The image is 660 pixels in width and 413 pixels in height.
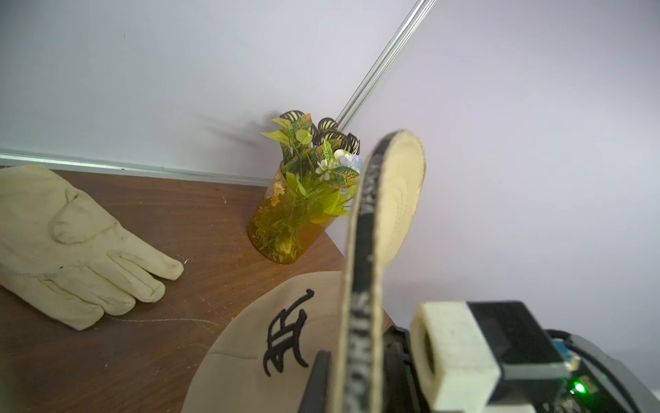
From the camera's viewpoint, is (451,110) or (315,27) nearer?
(315,27)

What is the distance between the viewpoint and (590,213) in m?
0.470

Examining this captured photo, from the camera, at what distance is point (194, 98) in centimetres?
42.0

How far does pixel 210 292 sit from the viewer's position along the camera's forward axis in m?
0.376

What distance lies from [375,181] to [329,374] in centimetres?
6.0

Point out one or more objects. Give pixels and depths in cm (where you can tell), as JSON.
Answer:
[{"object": "brim", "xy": [399, 189]}, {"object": "black printed sweatband", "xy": [361, 285], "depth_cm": 5.8}, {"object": "cream glove", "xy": [71, 243], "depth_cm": 28.9}]

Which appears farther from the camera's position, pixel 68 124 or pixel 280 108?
pixel 280 108

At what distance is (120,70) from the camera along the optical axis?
335 millimetres

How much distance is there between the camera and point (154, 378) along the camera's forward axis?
0.267 m

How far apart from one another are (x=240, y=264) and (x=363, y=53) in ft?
1.833

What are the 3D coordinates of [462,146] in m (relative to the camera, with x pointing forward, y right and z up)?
(0.570, 0.324, 0.179)

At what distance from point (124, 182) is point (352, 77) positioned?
55.9 cm

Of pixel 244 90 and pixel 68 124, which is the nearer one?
pixel 68 124

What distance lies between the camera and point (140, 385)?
0.839 feet

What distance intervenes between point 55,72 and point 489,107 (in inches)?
29.98

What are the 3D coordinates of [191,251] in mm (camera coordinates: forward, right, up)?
(402, -241, -44)

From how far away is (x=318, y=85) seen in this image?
1.864ft

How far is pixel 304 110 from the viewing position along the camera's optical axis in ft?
1.965
